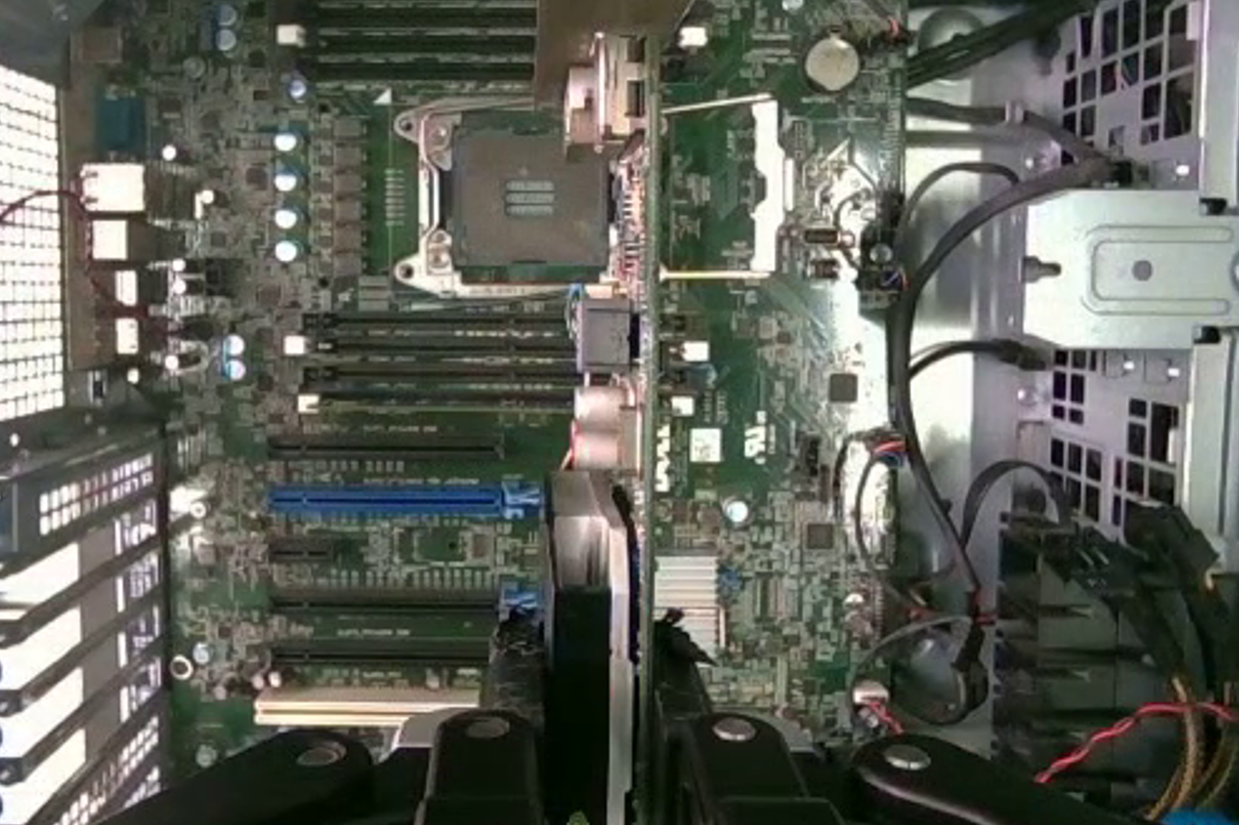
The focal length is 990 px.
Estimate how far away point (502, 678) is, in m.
0.129
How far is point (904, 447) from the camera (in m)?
0.368
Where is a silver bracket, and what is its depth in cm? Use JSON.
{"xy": [1127, 267], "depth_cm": 29.7}
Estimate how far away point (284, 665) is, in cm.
38.8
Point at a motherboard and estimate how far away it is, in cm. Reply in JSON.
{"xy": [430, 304], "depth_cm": 38.0}
